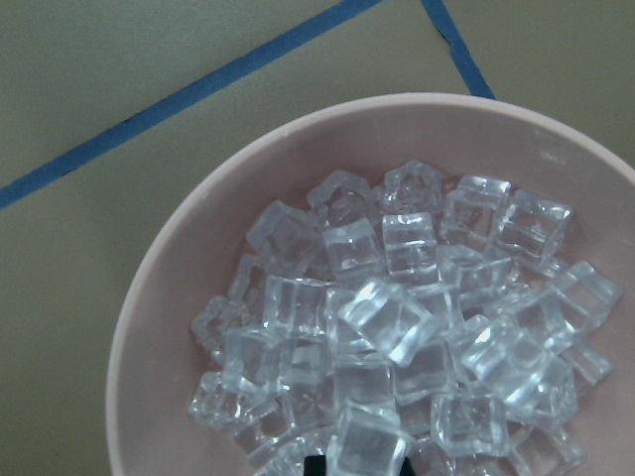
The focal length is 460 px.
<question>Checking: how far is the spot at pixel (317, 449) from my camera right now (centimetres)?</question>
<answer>18.6 cm.</answer>
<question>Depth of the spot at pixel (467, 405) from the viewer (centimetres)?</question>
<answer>I'd estimate 18.1 cm.</answer>
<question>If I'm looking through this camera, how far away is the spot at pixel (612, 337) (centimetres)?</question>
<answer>The camera is 18.8 cm from the spot at pixel (612, 337).</answer>
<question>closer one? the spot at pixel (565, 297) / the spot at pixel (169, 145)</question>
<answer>The spot at pixel (565, 297), by the look of it.</answer>
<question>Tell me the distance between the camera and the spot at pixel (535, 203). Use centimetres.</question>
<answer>18.4 cm.</answer>
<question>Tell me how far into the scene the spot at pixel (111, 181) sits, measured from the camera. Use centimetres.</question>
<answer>24.5 cm, roughly.</answer>
